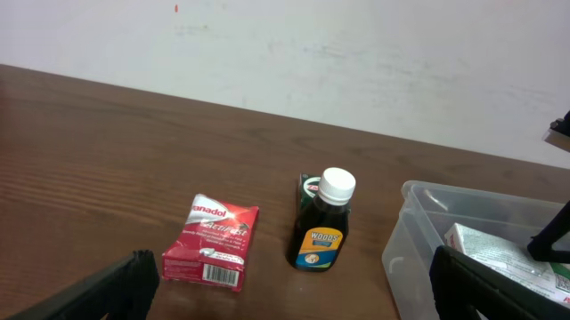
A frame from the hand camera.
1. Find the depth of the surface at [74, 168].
35.5 cm
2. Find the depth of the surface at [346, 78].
56.2 cm
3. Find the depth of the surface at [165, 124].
48.9 cm
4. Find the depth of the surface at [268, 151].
48.2 cm
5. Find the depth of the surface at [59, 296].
6.3 cm
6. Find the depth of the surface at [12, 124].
40.8 cm
